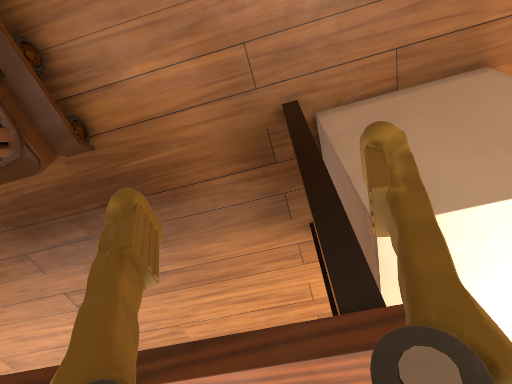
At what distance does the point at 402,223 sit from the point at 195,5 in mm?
880

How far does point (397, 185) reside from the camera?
0.092 m

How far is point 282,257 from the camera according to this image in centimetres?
130.2

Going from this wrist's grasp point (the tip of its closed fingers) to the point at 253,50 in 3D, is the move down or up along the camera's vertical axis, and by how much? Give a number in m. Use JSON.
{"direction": "up", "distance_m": 0.391}

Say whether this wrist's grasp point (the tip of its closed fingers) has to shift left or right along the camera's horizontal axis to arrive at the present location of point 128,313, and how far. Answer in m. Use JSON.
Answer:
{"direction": "left", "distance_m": 0.038}

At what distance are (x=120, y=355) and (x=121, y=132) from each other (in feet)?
3.298

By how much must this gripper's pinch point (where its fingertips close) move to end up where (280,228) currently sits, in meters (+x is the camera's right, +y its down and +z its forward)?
(0.099, 0.149, 1.076)

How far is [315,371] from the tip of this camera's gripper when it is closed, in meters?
0.238

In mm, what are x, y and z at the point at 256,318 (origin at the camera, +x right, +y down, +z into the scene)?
(3, 641, 1541)

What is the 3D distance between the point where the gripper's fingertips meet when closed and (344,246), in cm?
30.6

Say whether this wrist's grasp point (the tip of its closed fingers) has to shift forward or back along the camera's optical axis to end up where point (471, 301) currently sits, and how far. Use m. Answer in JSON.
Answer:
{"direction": "back", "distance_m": 0.077}

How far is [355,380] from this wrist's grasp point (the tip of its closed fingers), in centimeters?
26.9

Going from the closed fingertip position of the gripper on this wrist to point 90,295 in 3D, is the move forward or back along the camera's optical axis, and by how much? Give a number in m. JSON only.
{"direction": "back", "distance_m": 0.043}

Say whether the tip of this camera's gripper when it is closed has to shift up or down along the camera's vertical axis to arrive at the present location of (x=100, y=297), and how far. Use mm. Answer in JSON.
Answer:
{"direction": "down", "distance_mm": 35}

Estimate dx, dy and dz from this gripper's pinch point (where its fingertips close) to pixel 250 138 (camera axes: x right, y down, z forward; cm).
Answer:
(-1.6, -17.1, 85.8)

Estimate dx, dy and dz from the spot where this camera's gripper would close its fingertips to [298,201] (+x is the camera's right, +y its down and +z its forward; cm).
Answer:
(16.1, 3.9, 100.3)

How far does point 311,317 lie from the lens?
154.5 cm

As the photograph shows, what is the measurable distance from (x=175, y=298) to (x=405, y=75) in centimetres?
130.0

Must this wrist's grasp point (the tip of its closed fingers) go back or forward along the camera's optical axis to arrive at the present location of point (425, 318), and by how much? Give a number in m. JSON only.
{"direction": "back", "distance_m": 0.076}

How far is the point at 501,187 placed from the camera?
49.0cm
